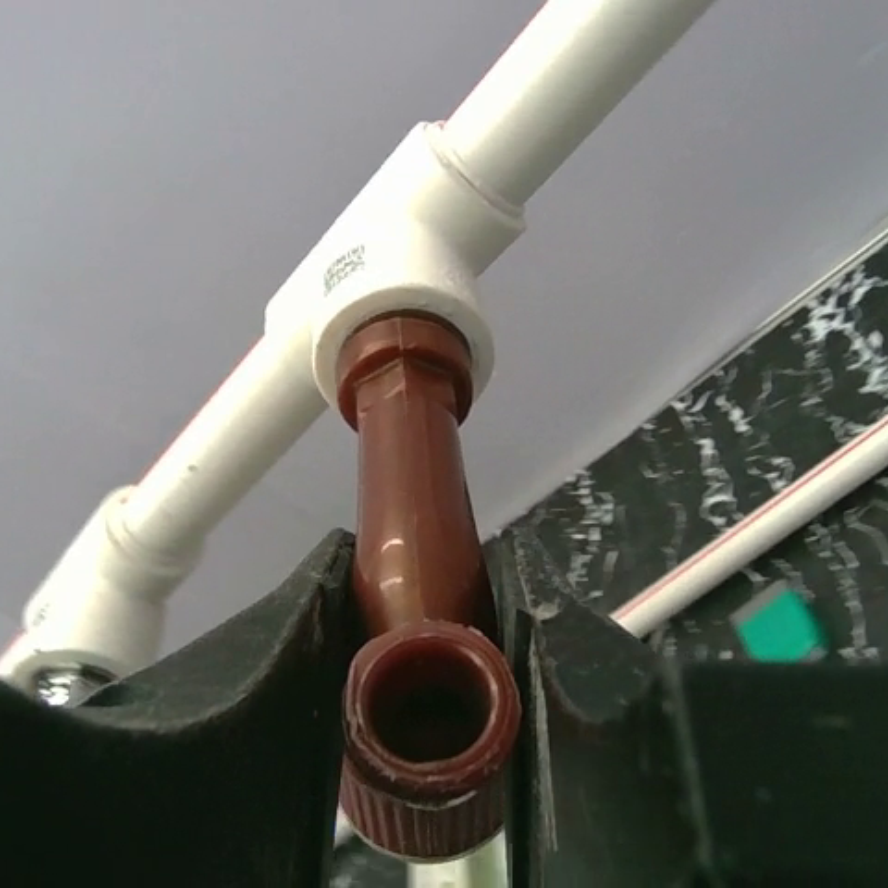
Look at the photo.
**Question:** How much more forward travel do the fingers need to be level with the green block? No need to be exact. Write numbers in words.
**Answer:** Six inches

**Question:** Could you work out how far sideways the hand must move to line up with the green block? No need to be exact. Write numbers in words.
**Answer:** Right: eight inches

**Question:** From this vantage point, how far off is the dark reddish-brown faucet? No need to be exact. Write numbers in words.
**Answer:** Four inches

